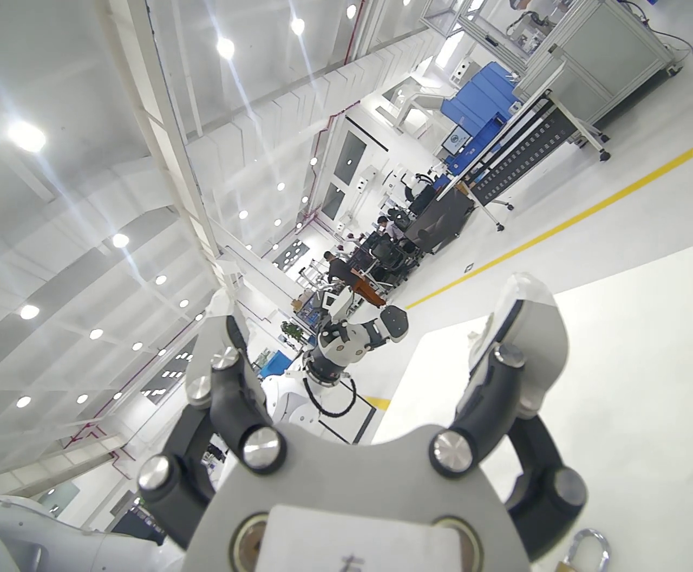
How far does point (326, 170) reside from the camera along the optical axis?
253.27 inches

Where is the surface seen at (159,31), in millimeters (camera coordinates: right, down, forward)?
(-2011, -2464, 2384)

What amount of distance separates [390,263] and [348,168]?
10.143 feet

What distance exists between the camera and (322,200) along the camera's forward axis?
21.655 ft

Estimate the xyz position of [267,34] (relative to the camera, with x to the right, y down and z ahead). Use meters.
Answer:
(-1.223, -3.304, 3.408)

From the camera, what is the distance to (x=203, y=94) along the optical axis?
3317mm

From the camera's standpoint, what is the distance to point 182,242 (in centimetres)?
456.1

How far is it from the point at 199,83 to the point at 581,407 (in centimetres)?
450.4

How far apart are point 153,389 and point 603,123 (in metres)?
8.905

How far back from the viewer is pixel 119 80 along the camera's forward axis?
7.831 ft

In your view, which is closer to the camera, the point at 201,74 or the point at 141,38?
the point at 141,38

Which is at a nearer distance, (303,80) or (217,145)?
(217,145)

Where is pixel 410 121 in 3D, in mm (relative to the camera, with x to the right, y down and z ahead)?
(1200, -3202, 5452)

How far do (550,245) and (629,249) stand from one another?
65.8cm

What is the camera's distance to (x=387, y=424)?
0.696 meters

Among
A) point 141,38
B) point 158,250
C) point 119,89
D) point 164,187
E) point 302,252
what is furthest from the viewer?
point 302,252

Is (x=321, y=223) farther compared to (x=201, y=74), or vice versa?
(x=321, y=223)

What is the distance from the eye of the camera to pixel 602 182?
186.6cm

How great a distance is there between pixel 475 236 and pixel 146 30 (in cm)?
411.8

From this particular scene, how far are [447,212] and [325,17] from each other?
3650 mm

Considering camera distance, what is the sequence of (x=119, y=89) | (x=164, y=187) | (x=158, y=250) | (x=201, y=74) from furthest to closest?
1. (x=158, y=250)
2. (x=164, y=187)
3. (x=201, y=74)
4. (x=119, y=89)

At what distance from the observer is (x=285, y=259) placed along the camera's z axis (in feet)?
21.106

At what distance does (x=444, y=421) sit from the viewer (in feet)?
1.729
